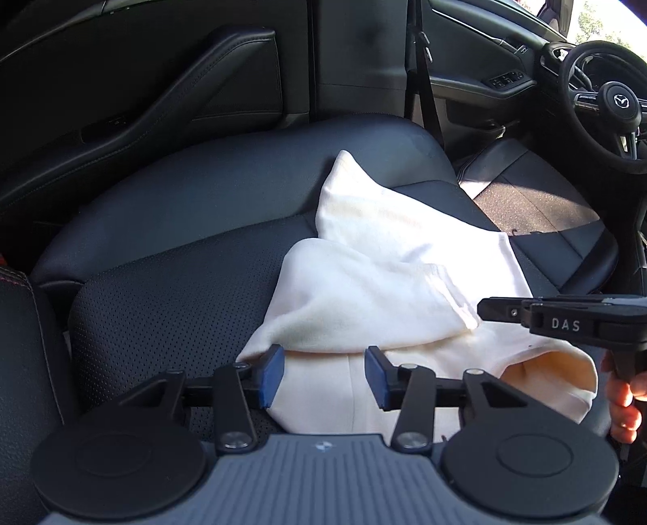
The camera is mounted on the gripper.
depth of the black car seat located at (170, 299) - 16.9 centimeters
the black door panel located at (161, 80) or the cream white garment located at (376, 278) farther away - the black door panel
depth gap the point at (475, 358) vs the point at (526, 479) - 16.1 centimeters
d(the black car seat located at (170, 299), the cream white garment located at (376, 278)) - 15.0 centimeters
